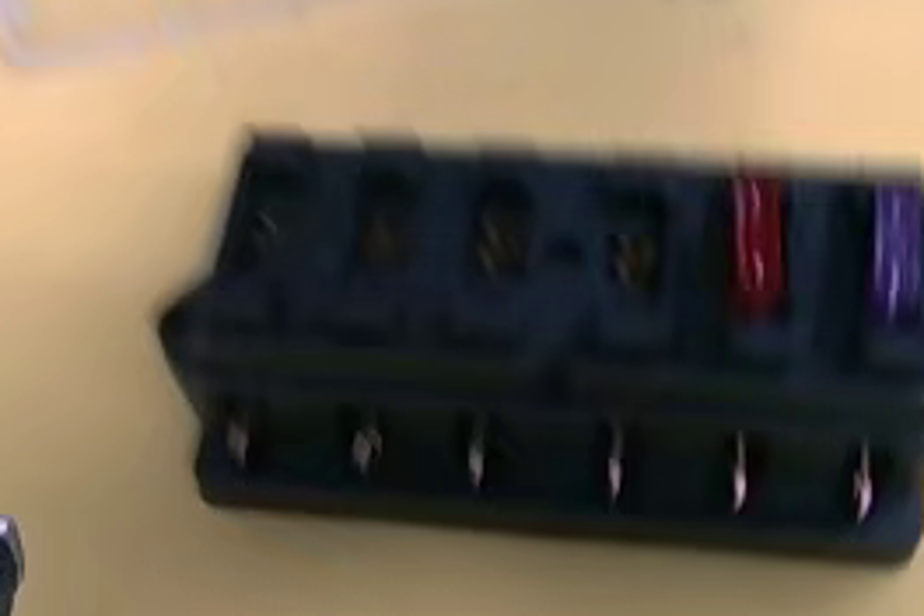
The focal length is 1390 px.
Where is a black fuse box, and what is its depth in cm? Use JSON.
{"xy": [474, 337], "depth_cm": 15.6}
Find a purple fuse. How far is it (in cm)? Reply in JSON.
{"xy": [901, 215], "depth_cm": 15.9}
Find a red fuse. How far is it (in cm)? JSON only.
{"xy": [761, 215], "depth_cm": 16.0}
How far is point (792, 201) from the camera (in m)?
0.162
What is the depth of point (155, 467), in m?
0.184
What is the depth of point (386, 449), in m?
0.167
